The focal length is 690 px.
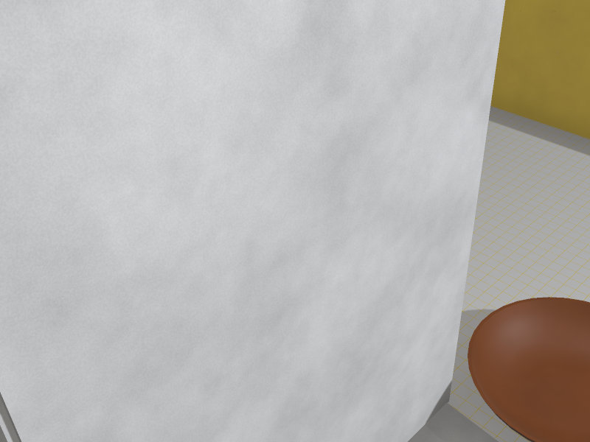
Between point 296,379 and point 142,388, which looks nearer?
point 142,388

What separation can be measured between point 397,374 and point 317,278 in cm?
15.7

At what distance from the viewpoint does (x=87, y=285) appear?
0.249 metres

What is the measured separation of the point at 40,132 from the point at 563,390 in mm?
508

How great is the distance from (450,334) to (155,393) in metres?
0.285

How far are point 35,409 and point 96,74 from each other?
0.126 m

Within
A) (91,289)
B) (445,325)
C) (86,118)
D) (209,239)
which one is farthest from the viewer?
(445,325)

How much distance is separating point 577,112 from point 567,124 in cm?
2.5

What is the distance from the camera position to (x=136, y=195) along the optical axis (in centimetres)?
24.9

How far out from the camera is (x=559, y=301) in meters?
0.624

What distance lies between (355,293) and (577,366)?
311mm

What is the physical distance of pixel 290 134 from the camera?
0.973 feet

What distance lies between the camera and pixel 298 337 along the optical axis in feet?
1.202

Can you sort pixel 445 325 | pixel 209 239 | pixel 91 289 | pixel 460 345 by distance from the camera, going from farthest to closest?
pixel 460 345
pixel 445 325
pixel 209 239
pixel 91 289

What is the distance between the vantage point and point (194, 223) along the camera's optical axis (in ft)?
0.904

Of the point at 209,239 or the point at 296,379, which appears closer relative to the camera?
the point at 209,239

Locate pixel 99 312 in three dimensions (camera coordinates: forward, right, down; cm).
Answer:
(25.8, -7.3, 3.5)

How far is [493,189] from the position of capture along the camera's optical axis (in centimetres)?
84.0

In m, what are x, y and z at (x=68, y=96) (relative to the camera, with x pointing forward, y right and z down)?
(0.213, -0.071, -0.039)

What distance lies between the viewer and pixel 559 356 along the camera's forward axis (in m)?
0.611

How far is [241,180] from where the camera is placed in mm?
286

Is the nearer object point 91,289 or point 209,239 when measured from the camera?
point 91,289

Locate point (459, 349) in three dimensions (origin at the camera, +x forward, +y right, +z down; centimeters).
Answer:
(62.8, 15.1, 11.8)
